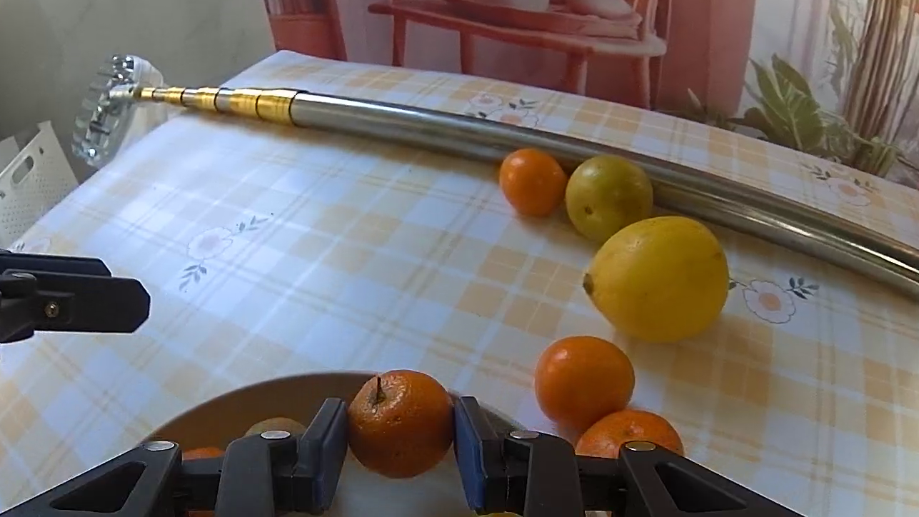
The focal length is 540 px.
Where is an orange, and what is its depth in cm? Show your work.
Position in the image: (533, 181)
Endpoints: (512, 153), (554, 210)
Span in the image = √((554 - 512)² + (210 - 153)²) = 71 px
Actual span ≈ 4.0 cm
Depth = focal length · actual span / span in the image = 540 · 4.0 / 71 = 30.4 cm
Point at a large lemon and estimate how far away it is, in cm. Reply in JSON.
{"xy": [657, 278], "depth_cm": 19.7}
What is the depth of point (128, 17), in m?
1.047
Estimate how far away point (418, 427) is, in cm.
12.8
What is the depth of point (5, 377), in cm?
25.6
